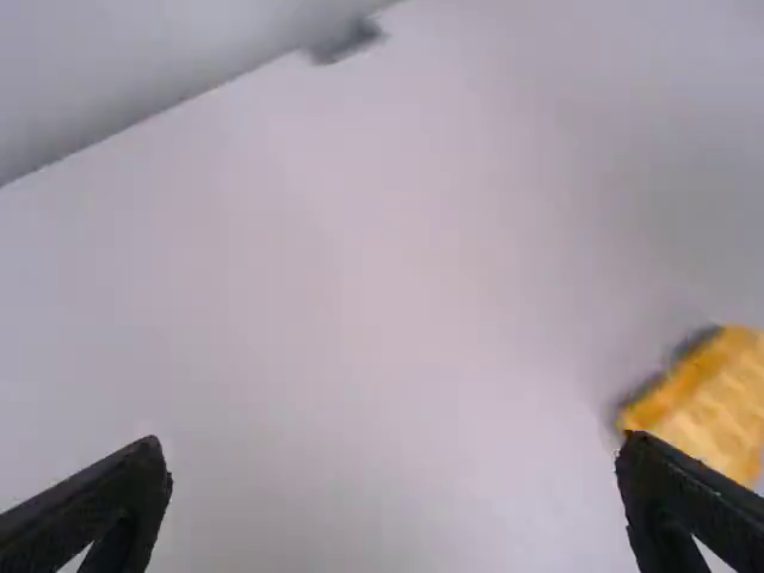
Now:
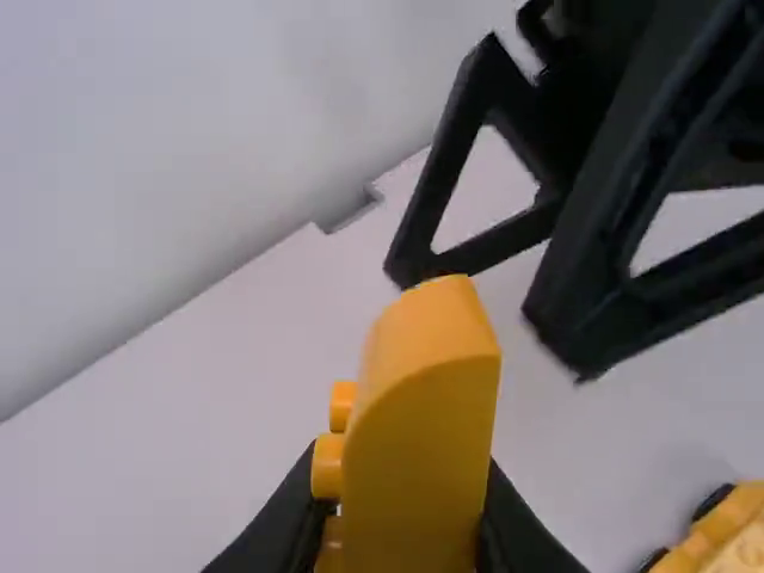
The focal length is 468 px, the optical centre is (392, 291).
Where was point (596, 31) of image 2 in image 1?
out of view
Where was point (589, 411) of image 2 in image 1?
[578, 262]
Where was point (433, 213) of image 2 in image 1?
moved
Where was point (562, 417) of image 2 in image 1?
[554, 266]
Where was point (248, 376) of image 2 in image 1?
[214, 211]
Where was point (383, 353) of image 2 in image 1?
moved
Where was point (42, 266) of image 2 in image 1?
out of view
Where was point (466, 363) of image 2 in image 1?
moved
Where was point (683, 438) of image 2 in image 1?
[659, 289]
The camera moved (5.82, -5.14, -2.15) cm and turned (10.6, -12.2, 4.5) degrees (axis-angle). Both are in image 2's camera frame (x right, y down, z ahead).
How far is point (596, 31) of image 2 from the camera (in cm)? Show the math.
Match in image 1: out of view, so can't triangulate
Estimated depth ~ 12.3 cm
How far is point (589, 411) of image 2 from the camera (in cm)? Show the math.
Match in image 1: (578, 262)
Lens distortion: small
With the camera's turn undone = (578, 262) rotated by (-10.6, 12.2, -4.5) degrees = (707, 330)
Shift in x = 707 - 589 = 118 px
Pixels from centre = 707 - 392 = 315 px
Depth = (focal length * move right - pixels from centre * move ahead) / shift = (468 * 5.82 - 315 * (-2.15)) / 118 = (2723.76 - (-677.25)) / 118 = 3401.01 / 118 = 28.8 cm
